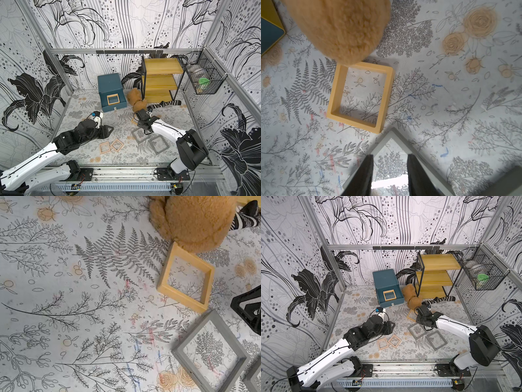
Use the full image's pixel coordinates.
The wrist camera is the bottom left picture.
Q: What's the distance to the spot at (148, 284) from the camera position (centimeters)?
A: 37.7 cm
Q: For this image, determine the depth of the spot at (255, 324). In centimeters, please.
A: 27.6 cm
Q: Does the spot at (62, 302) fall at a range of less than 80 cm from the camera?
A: Yes
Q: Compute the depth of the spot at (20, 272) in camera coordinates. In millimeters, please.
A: 324 mm
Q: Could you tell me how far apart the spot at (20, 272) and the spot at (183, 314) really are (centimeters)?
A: 23.0 cm
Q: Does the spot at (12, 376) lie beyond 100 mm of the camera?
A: Yes
